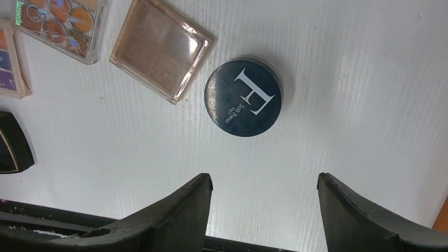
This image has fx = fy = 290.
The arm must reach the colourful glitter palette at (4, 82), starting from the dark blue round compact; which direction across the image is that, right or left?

left

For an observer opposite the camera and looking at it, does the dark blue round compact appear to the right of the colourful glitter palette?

no

